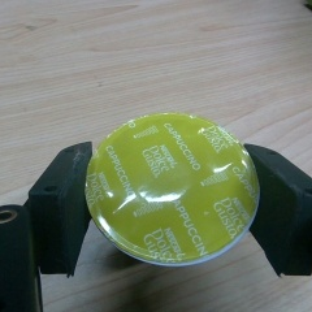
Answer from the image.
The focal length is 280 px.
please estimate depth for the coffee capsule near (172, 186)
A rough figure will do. about 8 centimeters
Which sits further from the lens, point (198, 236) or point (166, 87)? point (166, 87)
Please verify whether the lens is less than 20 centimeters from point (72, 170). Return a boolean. true
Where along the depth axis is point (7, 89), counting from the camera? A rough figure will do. about 18 centimeters
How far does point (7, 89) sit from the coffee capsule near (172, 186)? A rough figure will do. about 15 centimeters
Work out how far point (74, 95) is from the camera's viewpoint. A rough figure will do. about 18 centimeters
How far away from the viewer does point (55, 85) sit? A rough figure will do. about 18 centimeters
